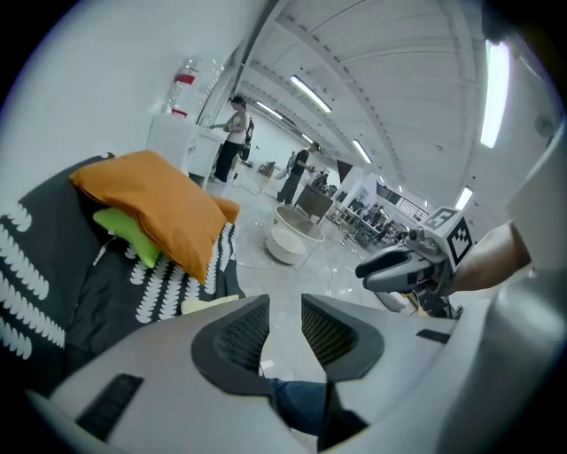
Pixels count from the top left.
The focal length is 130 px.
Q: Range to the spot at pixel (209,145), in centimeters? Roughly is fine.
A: 149 cm
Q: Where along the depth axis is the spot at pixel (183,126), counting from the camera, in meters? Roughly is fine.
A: 0.59 m
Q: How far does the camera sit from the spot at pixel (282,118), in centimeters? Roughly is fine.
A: 413 cm
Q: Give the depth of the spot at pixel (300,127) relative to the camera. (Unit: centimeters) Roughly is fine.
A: 431 cm
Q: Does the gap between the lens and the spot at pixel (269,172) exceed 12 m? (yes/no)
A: no
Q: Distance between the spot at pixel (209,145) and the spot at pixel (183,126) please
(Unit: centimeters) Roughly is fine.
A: 109 cm
